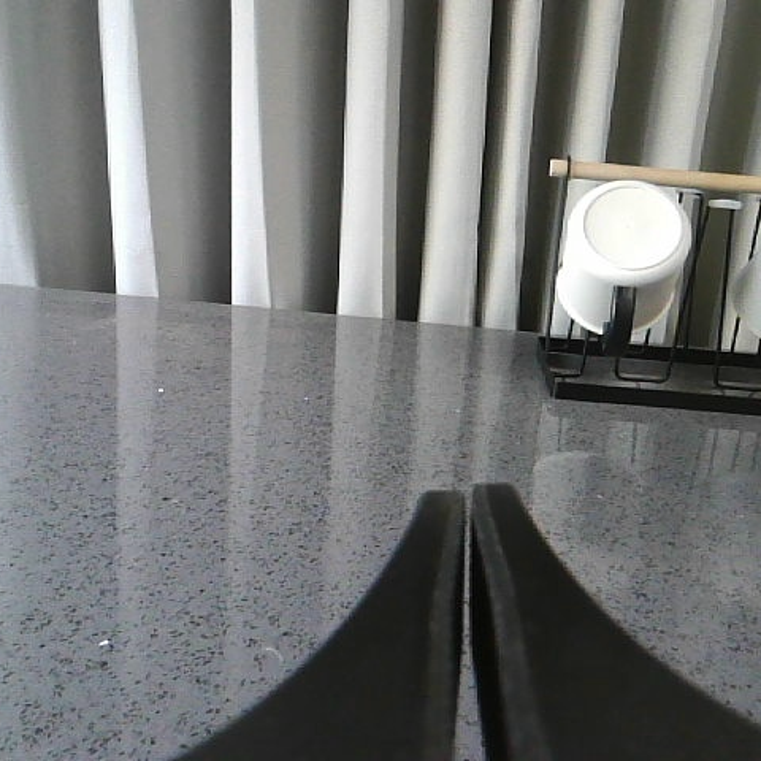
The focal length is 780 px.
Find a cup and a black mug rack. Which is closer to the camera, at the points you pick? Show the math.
Cup: pixel (628, 229), depth ≈ 55.3 cm
Black mug rack: pixel (588, 365), depth ≈ 65.9 cm
Depths: 55.3 < 65.9
Closer: cup
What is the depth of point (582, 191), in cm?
66.1
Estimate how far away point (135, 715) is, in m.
0.27
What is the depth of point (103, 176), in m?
0.81
